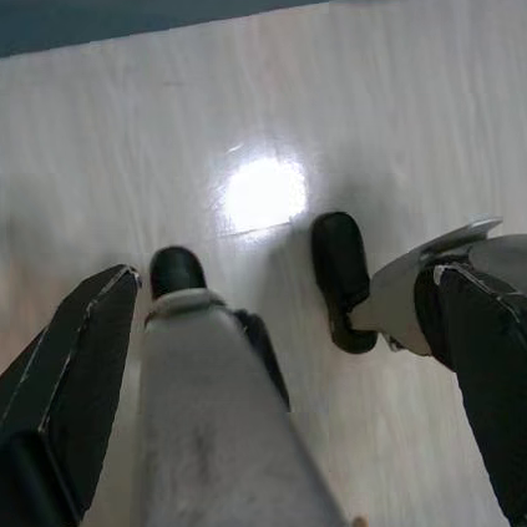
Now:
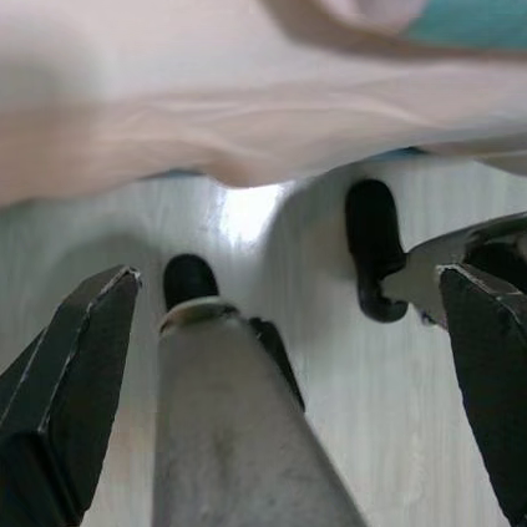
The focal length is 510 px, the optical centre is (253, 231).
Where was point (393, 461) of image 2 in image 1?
hidden
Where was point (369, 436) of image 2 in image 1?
hidden
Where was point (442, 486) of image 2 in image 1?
hidden
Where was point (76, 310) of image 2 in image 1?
on the gripper
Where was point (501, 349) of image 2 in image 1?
on the gripper
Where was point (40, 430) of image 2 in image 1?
on the gripper
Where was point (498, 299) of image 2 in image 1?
on the gripper
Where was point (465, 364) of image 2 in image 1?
on the gripper
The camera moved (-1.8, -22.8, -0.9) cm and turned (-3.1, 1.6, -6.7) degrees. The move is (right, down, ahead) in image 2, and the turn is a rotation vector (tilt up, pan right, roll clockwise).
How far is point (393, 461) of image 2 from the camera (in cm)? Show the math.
Same point in image 1: hidden, so can't triangulate
Estimated depth ≈ 70.1 cm
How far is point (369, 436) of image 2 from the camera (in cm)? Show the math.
Same point in image 1: hidden, so can't triangulate
Estimated depth ≈ 69.6 cm
